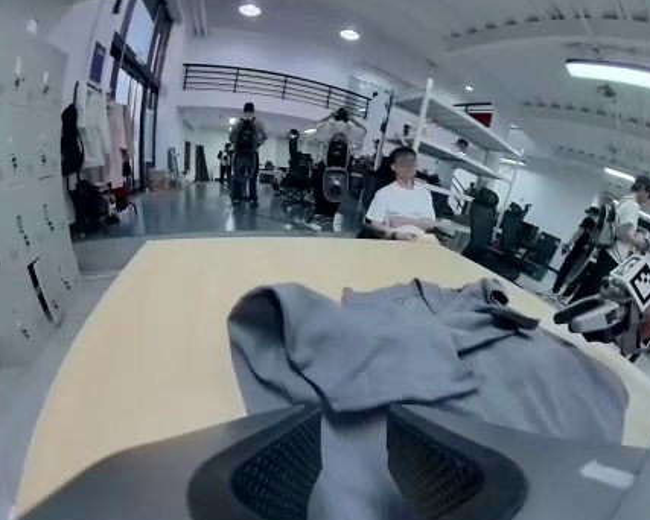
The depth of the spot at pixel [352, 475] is 0.117 metres.
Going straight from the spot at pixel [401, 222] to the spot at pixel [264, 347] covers 1.569 metres.
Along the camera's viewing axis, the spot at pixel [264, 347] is 0.207 metres out.
